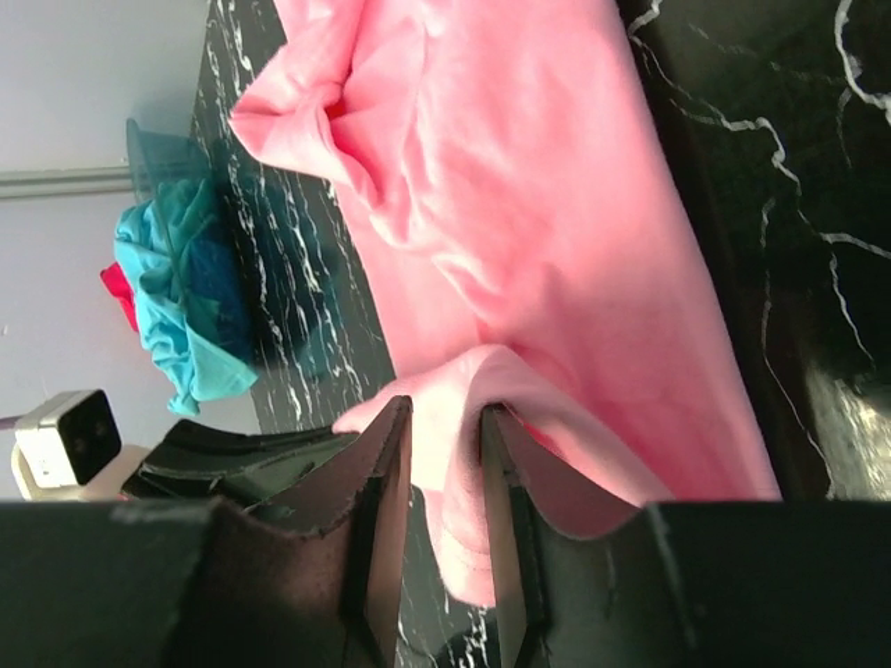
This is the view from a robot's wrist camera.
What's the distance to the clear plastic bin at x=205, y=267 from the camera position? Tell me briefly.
Looks like 25.4 inches.
